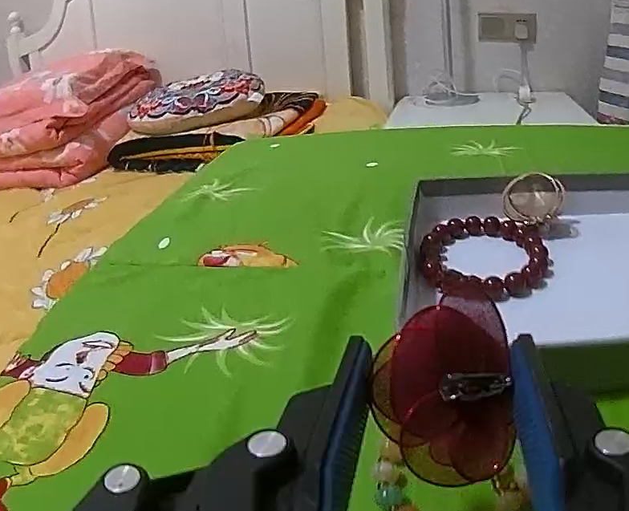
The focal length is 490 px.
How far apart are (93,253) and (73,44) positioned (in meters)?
1.259

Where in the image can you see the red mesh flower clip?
[443, 399]

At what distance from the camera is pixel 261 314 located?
27.6 centimetres

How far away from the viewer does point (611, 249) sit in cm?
26.2

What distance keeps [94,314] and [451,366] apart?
27.1cm

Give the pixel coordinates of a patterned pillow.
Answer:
(199, 98)

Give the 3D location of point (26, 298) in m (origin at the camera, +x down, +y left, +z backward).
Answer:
(0.072, 0.479, -0.709)

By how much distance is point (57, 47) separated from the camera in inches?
64.62

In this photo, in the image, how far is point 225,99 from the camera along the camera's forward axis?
3.771 feet

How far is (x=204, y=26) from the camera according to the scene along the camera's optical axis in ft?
4.827

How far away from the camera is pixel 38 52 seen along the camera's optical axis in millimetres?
1672

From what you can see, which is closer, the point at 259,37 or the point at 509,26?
the point at 509,26

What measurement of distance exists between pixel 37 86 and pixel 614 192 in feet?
4.832

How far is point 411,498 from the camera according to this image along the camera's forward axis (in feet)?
0.524

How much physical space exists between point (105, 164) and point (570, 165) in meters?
1.206

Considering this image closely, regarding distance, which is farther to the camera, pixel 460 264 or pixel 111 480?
pixel 460 264

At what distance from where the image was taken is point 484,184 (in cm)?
31.4

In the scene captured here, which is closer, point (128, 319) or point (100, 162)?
point (128, 319)

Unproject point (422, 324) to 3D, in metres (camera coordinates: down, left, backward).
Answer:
(0.015, -0.023, -0.105)
